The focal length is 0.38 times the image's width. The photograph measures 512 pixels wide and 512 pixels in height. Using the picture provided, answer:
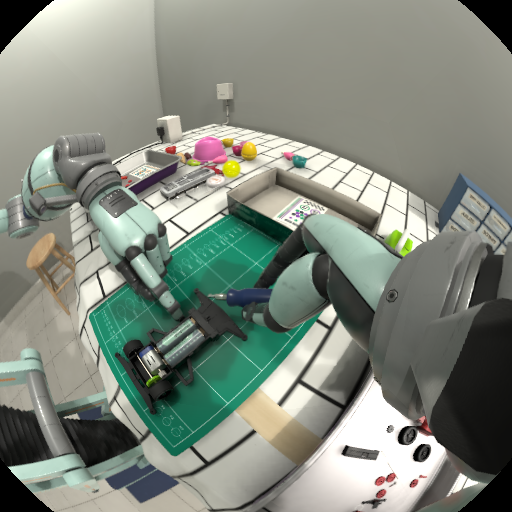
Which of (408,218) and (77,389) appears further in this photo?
(77,389)

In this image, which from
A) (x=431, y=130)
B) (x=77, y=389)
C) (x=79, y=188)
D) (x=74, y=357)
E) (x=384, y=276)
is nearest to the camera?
(x=384, y=276)

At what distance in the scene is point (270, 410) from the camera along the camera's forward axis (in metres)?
0.15

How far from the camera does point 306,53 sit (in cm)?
39.9

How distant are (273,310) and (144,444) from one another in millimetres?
252

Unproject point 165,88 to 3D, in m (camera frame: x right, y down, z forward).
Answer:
(-0.664, -1.230, 0.961)

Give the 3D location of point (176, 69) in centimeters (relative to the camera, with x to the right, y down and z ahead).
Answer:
(-51.1, -119.8, 78.0)

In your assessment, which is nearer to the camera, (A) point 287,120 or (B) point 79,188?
(B) point 79,188

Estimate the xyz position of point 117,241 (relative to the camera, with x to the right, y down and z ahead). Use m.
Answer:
(-0.136, -0.014, 0.159)

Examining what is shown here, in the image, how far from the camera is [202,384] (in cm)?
16.7

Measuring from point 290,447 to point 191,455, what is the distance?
9.9cm

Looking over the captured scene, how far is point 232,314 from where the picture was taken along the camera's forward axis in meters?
0.22

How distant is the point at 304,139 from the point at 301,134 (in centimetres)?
2.4

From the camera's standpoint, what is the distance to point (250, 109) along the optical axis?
716 millimetres

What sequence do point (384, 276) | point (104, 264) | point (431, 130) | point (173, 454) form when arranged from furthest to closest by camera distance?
point (431, 130)
point (104, 264)
point (173, 454)
point (384, 276)

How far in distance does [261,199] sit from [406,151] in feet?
1.65

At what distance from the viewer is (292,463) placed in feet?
0.37

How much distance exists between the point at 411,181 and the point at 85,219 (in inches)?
36.94

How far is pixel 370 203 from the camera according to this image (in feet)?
1.27

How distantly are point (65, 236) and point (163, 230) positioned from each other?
167.7 cm

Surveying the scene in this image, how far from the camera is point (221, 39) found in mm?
502

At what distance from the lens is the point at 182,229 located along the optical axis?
1.039 ft
